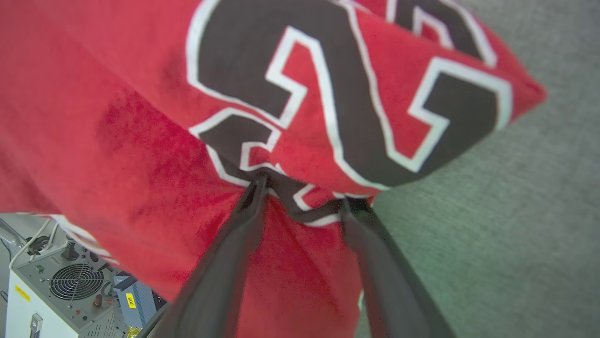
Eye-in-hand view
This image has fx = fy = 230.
From where the picture was taken, the surface at <550, 295> is about 7.1 cm away.
